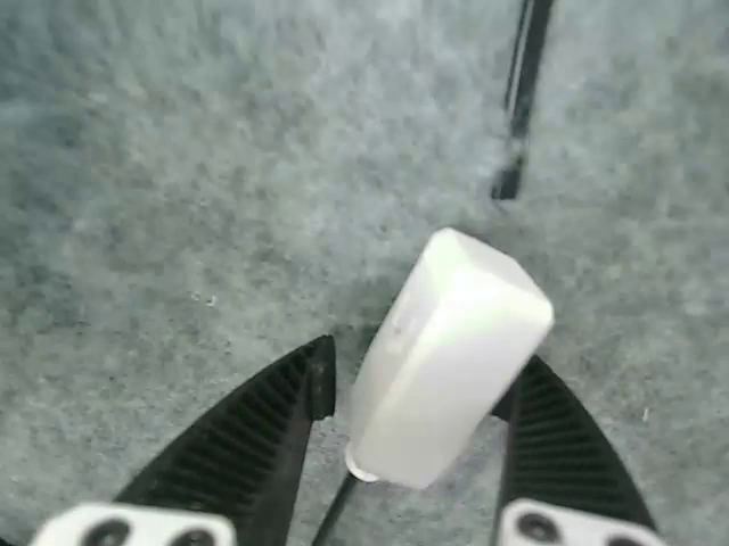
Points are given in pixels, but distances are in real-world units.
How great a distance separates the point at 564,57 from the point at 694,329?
73 millimetres

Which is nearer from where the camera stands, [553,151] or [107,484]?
[553,151]

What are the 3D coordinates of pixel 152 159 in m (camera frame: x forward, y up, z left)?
(0.107, 0.024, 0.047)

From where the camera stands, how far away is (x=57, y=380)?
129 millimetres

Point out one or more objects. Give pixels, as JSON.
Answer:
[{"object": "white outlet block", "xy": [447, 356]}]

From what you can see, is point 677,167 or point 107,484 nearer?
point 677,167

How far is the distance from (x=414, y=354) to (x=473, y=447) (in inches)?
2.22

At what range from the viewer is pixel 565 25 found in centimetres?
9.7

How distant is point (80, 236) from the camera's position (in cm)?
11.4

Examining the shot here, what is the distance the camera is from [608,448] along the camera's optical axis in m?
0.09

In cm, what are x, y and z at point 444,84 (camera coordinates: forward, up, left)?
(10.2, 3.7, -1.4)

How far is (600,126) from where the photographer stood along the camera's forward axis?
105 mm

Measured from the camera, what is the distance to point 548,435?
0.09m

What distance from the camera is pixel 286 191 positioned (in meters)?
0.11

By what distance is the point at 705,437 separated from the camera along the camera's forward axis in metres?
0.14

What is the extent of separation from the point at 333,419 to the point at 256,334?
0.03 meters

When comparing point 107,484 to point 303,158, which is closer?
point 303,158
